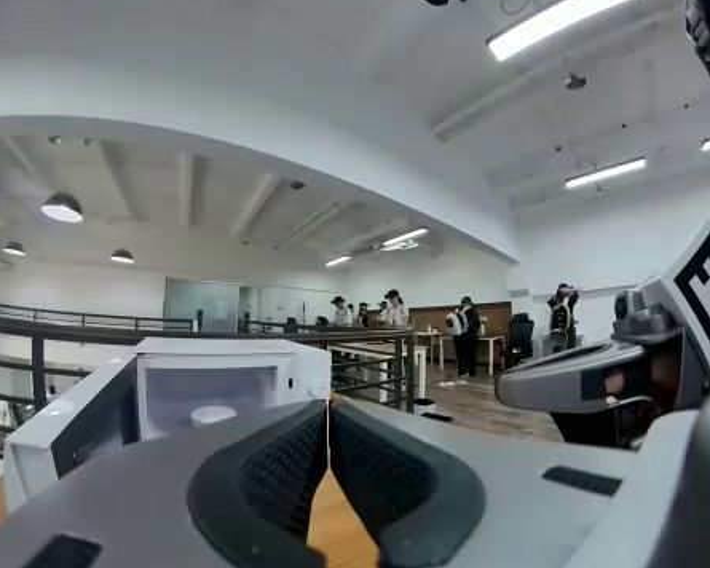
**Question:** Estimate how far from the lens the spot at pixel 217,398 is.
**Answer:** Somewhere near 58.5 centimeters.

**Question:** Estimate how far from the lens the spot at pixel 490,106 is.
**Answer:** Somewhere near 215.6 centimeters.

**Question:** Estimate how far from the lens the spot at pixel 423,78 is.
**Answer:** Somewhere near 208.3 centimeters.

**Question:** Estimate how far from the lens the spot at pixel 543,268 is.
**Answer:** Somewhere near 387.4 centimeters.

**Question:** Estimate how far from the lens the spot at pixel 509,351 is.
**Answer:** Somewhere near 399.8 centimeters.

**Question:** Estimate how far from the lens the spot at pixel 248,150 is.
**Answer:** Somewhere near 131.3 centimeters.

